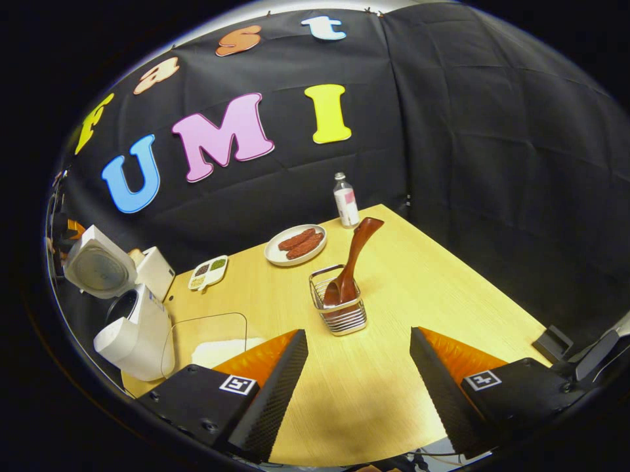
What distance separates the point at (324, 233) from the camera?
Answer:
approximately 0.672 m
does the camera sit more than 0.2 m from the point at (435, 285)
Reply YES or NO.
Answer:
YES
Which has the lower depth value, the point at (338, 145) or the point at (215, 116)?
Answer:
the point at (215, 116)
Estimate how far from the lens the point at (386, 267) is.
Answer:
approximately 0.462 m
